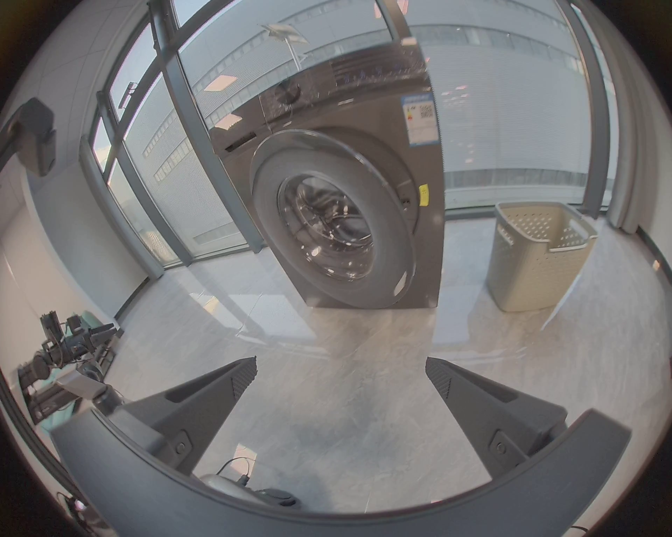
Input: Determine whether the spot at pixel [295, 294] or the spot at pixel [499, 335] is closer to the camera.
Options: the spot at pixel [295, 294] | the spot at pixel [499, 335]
Output: the spot at pixel [499, 335]
Input: Determine whether the spot at pixel [198, 228] or the spot at pixel [251, 345] is closer to the camera.
Options: the spot at pixel [251, 345] | the spot at pixel [198, 228]
Output: the spot at pixel [251, 345]
Input: Determine whether the spot at pixel [428, 326] or the spot at pixel [332, 326] is closer to the camera.
Options: the spot at pixel [332, 326] | the spot at pixel [428, 326]
Output: the spot at pixel [428, 326]
Input: depth from camera for the spot at pixel [395, 328]
Options: 679 mm | 251 mm | 413 mm
Output: 679 mm
